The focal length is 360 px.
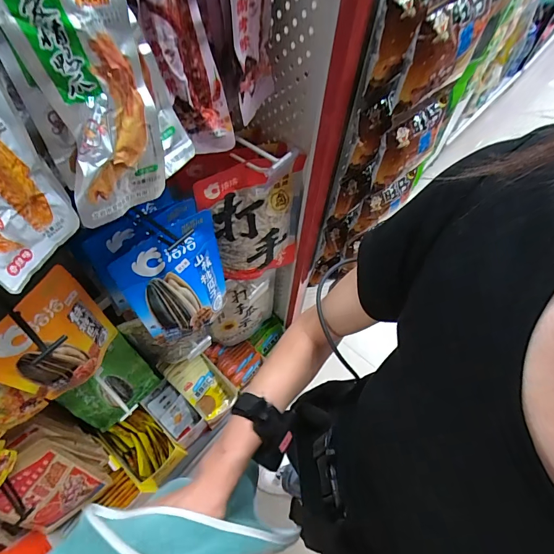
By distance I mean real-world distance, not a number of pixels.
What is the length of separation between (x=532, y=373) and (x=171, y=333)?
0.503 meters

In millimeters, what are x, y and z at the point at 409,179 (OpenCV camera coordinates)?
(212, -155, 619)

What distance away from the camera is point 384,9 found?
16.80 inches

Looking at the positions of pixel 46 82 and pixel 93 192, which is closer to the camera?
pixel 46 82

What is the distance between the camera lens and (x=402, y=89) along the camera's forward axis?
0.447 meters

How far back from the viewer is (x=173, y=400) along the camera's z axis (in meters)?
0.959

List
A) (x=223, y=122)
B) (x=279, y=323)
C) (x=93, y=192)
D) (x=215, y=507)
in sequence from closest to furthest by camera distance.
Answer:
(x=93, y=192) → (x=215, y=507) → (x=223, y=122) → (x=279, y=323)

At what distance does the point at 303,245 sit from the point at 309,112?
0.933 feet

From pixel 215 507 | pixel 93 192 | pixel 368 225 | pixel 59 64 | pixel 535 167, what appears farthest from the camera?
pixel 368 225

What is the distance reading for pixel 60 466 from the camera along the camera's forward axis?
2.149ft

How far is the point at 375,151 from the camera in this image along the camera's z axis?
0.545 meters

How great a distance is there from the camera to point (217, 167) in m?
0.606

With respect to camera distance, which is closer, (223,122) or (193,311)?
(223,122)

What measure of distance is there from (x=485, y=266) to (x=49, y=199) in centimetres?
34.1

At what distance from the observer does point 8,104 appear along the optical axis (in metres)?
0.254

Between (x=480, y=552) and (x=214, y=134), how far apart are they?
0.480 m

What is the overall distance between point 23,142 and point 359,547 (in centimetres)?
46.1

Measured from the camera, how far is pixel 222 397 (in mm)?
1065

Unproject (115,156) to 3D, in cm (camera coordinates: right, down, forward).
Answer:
(-13.2, -9.6, 29.4)

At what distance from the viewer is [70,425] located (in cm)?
79.9

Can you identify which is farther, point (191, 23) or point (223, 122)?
point (223, 122)

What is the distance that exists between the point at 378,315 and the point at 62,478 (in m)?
0.732

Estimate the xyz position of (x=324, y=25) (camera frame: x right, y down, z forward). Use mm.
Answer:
(54, -299, 466)
